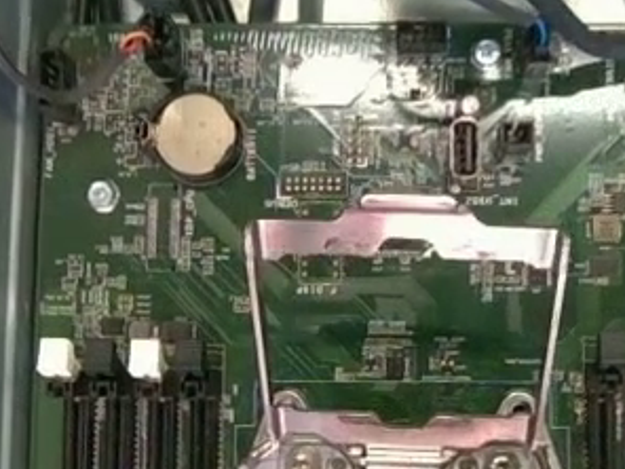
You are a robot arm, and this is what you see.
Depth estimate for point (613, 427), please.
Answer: 7.4 in
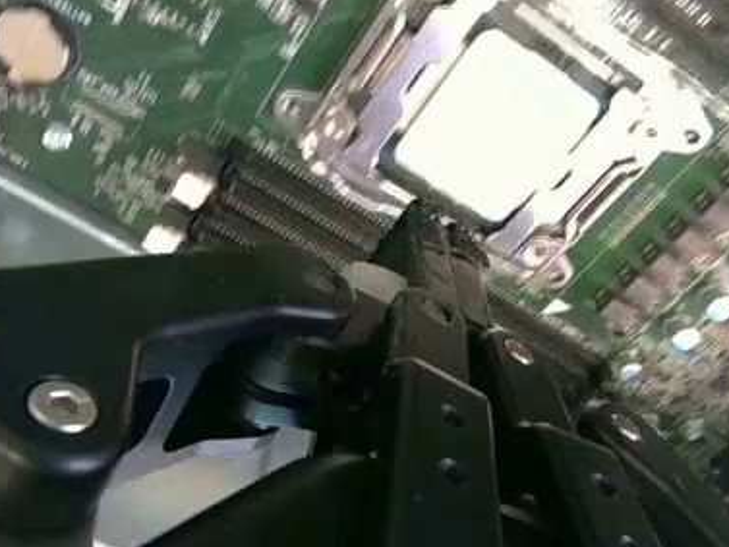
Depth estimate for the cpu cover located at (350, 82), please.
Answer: 7.9 in
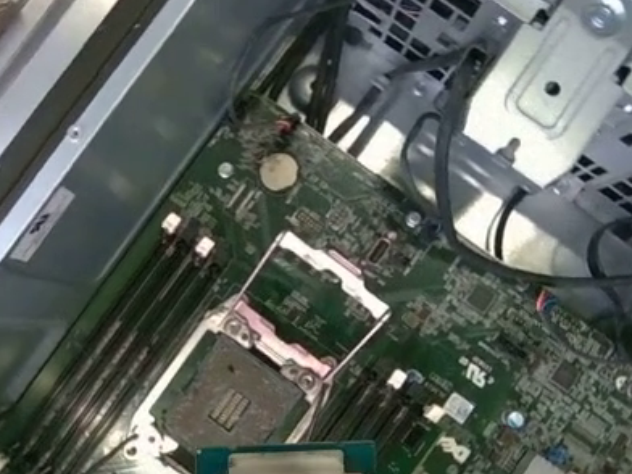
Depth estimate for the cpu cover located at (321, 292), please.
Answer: 13.1 in
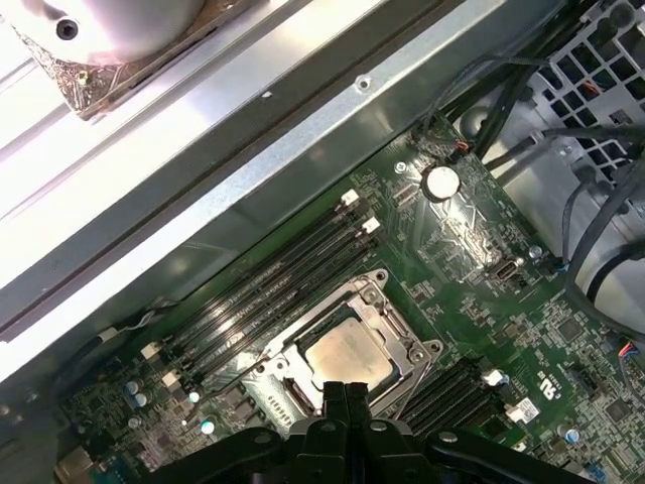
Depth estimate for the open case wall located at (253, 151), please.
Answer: 4.1 in
